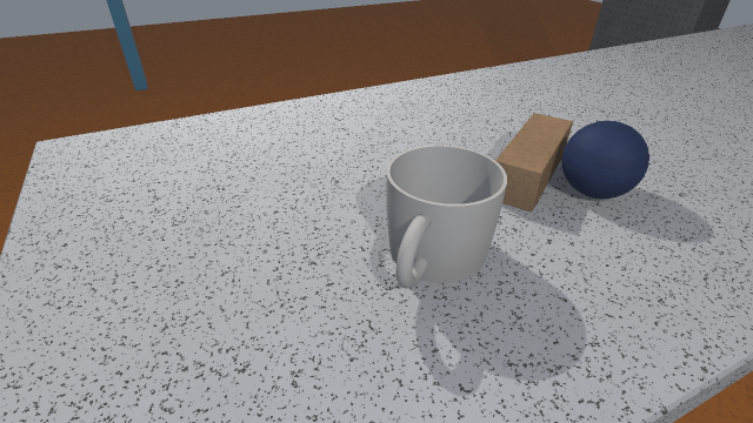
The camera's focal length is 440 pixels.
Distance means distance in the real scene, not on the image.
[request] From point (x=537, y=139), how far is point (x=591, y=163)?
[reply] 5.8 centimeters
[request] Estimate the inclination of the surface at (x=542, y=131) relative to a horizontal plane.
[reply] 0°
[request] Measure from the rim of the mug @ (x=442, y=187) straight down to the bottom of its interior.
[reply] 5.9 centimeters
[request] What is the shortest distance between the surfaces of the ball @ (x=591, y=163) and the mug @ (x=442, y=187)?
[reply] 9.7 centimeters
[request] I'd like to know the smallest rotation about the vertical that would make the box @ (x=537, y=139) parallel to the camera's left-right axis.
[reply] 58°
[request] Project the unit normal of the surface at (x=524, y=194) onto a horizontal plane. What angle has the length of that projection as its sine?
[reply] 90°
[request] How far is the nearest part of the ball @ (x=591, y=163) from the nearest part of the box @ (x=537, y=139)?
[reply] 0.5 centimeters
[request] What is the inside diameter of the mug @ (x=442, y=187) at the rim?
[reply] 7.5 centimeters
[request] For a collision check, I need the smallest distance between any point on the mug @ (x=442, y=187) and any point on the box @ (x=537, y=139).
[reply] 4.6 centimeters
